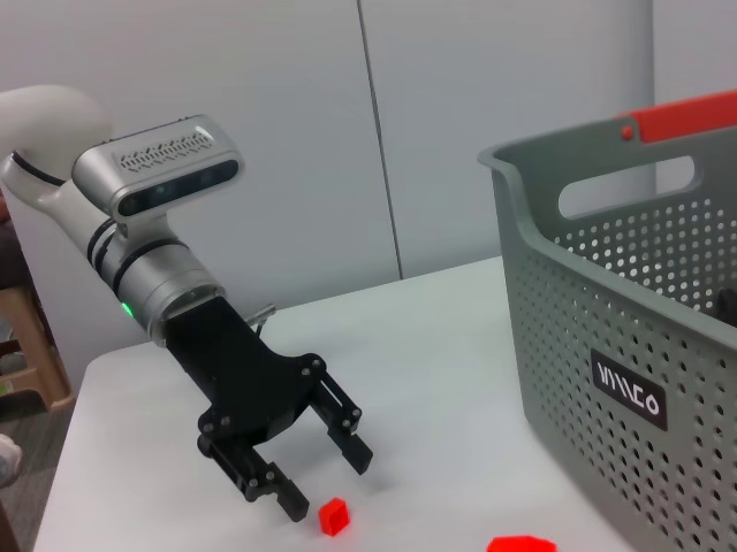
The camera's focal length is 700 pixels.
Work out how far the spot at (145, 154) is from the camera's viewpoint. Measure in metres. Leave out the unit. 0.407
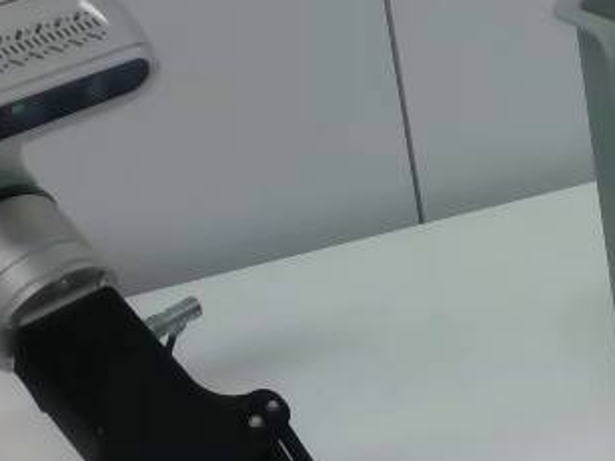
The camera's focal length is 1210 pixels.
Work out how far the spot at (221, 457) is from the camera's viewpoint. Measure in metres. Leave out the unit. 0.423
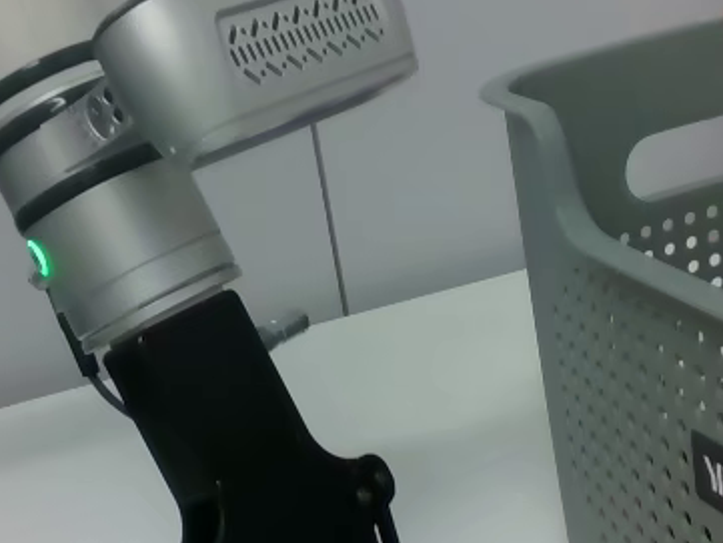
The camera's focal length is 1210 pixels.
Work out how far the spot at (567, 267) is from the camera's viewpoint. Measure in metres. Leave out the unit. 0.407
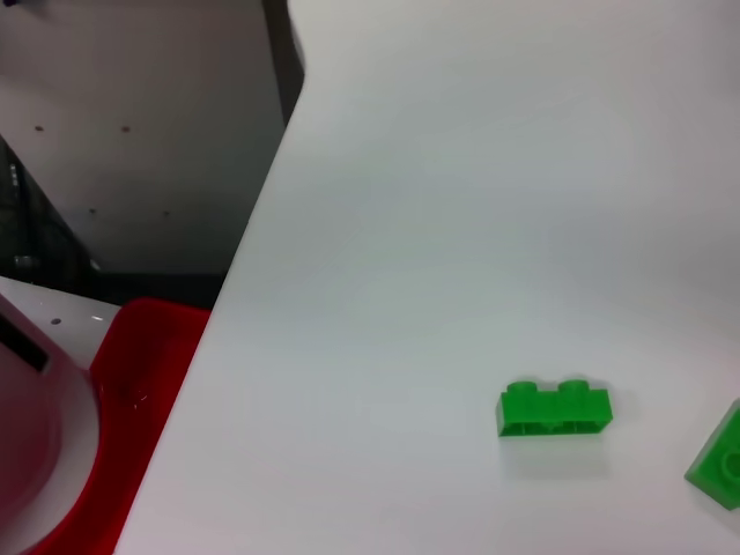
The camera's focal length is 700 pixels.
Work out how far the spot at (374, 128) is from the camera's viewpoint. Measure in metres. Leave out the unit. 0.282
